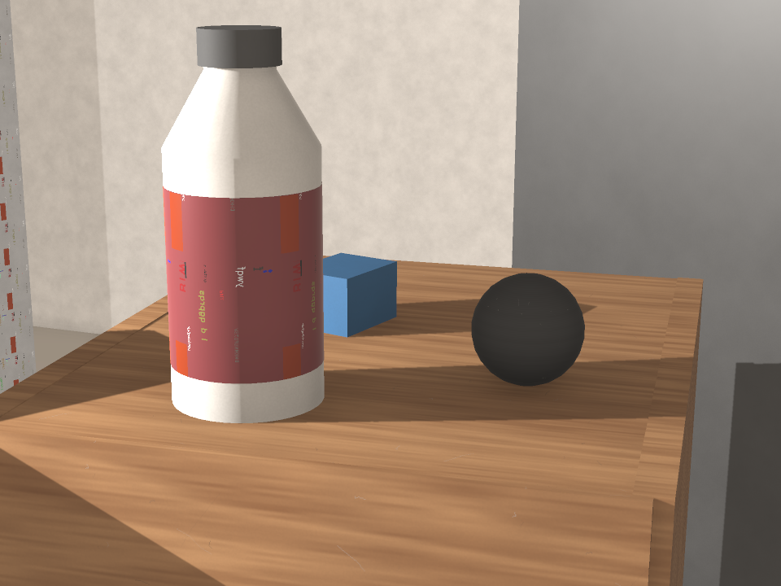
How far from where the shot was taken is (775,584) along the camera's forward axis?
2.927ft

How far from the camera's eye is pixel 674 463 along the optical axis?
0.43m

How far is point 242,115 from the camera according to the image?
44.2cm

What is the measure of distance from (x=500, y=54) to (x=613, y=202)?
2764 millimetres

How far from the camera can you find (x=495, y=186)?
3718 mm

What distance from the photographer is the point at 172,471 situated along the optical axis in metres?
0.44

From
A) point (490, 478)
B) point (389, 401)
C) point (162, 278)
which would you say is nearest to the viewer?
point (490, 478)

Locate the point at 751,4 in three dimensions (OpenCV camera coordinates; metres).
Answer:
(0.231, -0.185, 0.825)

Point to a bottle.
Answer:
(243, 238)

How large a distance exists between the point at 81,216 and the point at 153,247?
0.28 m

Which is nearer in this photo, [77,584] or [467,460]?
[467,460]

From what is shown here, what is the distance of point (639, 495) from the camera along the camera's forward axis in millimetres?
401

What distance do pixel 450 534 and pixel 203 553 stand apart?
0.09m

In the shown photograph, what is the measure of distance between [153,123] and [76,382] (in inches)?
144.00

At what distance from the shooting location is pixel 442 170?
3.76 metres

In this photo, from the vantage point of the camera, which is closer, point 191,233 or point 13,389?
point 191,233

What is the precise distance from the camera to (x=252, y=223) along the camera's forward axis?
444 mm

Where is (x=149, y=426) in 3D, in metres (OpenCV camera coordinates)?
(-0.086, 0.047, 0.460)
